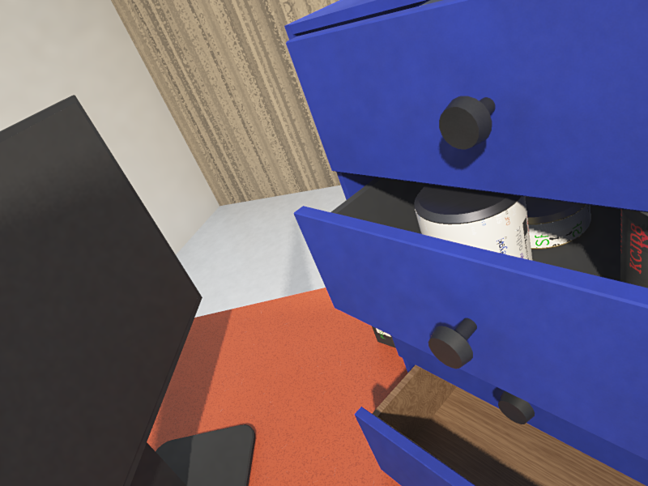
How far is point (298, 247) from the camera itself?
2929 mm

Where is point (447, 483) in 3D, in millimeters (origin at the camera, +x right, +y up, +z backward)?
(110, -215, -392)

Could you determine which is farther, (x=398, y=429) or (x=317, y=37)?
(x=398, y=429)

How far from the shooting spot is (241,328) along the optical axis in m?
0.87

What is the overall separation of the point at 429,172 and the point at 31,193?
42.4cm

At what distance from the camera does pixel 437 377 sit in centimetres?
55.6

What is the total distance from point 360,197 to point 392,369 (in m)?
0.36

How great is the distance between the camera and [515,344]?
0.26 m

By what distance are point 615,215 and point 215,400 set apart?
62.8 cm

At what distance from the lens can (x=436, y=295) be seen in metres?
0.29

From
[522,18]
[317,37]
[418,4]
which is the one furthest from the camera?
[418,4]

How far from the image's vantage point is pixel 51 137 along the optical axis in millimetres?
527

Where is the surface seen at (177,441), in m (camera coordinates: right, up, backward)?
(-0.225, -0.305, -0.678)

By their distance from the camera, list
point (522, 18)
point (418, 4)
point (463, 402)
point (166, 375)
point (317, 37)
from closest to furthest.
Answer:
point (522, 18)
point (317, 37)
point (418, 4)
point (463, 402)
point (166, 375)

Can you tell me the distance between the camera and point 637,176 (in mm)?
207

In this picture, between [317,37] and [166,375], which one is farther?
[166,375]

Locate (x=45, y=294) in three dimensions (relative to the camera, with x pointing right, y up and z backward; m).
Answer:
(-0.288, -0.053, -0.456)

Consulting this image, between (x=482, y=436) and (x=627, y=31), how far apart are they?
47.4cm

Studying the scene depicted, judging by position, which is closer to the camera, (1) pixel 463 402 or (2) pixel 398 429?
(2) pixel 398 429

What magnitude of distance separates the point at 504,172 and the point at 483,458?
0.39 metres

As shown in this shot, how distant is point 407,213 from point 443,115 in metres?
0.22

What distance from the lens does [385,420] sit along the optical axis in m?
0.50

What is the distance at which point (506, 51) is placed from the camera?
0.22 metres
